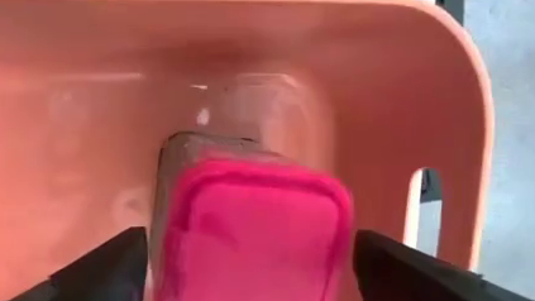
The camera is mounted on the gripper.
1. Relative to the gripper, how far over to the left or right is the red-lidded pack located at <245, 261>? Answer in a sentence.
The side offset from the fingertips to the red-lidded pack located at <245, 261> works out to 0.2 centimeters to the left.
